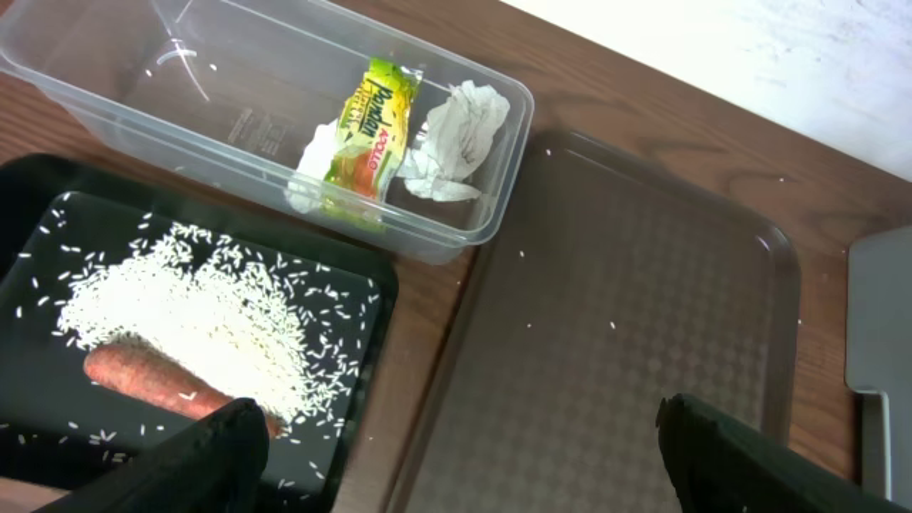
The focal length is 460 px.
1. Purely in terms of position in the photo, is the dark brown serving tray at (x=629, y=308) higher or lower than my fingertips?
higher
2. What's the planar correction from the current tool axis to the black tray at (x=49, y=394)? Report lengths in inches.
10.6 in to the left and 5.6 in down
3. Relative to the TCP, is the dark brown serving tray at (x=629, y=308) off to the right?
yes
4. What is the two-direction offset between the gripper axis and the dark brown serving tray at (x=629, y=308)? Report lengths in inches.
5.9 in to the right and 5.8 in down
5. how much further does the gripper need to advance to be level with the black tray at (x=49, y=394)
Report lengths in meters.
0.160 m
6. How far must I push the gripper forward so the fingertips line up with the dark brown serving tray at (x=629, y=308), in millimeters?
275 mm
